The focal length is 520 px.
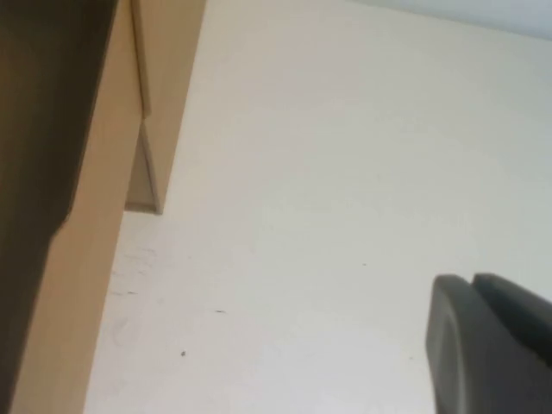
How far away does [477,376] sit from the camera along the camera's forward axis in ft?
0.244

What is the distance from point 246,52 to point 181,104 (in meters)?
0.129

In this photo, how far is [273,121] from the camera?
0.574 m

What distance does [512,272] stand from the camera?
0.504 metres

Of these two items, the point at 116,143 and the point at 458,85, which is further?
the point at 458,85

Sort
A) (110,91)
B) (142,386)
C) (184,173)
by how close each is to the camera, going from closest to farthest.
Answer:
(110,91) → (142,386) → (184,173)

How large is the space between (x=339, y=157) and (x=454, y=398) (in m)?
0.468

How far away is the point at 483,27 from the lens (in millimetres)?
681

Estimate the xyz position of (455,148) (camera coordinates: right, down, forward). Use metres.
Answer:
(0.205, -0.071, 0.576)

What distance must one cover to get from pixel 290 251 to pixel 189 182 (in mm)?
125

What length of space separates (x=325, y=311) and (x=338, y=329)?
0.019 m

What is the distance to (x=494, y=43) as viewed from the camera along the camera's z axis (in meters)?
0.668

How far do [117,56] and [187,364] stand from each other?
0.844ft

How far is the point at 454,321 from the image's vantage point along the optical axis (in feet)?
0.317

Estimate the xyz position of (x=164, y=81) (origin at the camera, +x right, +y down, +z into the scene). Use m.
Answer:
(-0.085, -0.107, 0.425)

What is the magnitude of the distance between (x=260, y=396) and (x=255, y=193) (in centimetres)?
19.6

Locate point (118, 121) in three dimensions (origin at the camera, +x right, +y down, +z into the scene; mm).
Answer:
(-91, -56, 318)

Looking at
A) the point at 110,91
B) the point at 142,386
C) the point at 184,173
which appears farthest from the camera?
the point at 184,173

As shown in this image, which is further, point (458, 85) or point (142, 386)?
point (458, 85)

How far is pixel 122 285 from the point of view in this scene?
46.5 cm

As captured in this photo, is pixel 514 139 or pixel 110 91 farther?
pixel 514 139

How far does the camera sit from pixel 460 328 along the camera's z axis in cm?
9.2

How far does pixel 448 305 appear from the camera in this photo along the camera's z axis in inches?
4.07
